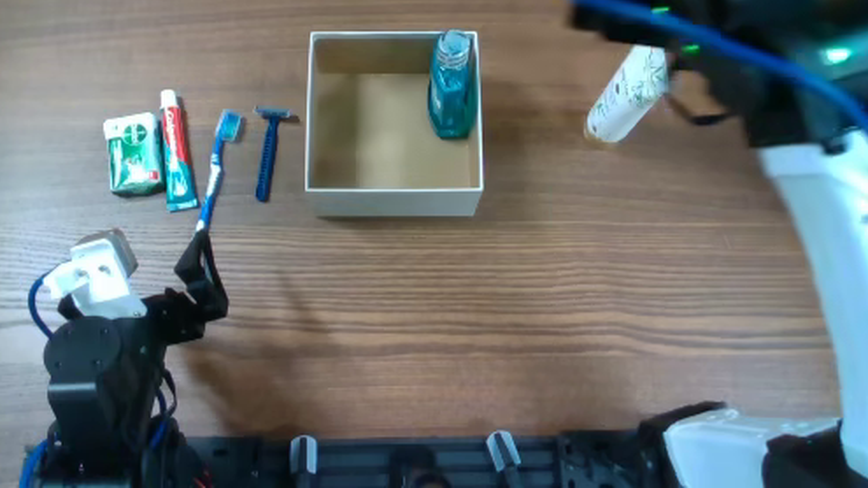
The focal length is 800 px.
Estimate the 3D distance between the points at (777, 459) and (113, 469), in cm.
45.5
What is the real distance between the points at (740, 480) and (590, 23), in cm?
34.4
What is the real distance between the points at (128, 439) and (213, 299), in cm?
14.8
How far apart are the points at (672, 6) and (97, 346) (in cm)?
46.6
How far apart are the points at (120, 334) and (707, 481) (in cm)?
47.1
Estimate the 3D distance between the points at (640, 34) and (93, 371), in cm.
45.6
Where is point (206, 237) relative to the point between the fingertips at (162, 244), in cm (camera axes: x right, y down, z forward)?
4.7, -0.8, -1.8
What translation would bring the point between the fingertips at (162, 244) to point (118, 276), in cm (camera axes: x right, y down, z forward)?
-4.3, 3.1, 0.0
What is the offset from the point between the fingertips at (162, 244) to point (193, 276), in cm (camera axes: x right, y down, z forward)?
5.0, 2.1, -8.1
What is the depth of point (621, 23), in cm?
55.3
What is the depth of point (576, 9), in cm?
57.6
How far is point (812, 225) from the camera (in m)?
0.41
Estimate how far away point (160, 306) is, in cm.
69.9
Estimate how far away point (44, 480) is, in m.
0.59
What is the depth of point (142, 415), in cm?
64.8
